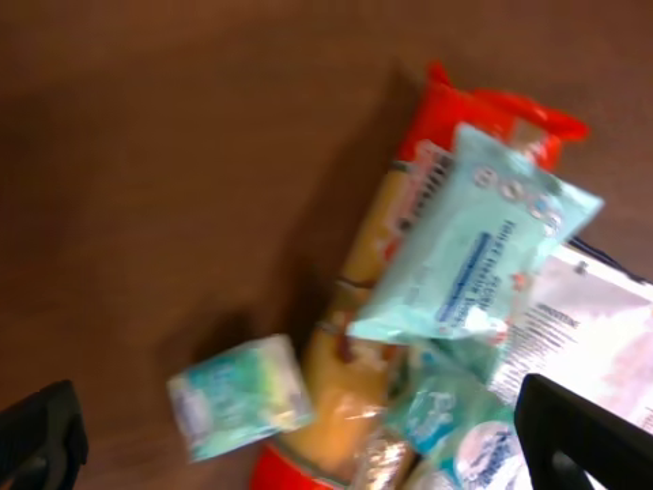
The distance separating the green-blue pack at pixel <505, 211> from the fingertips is 0.174 m.
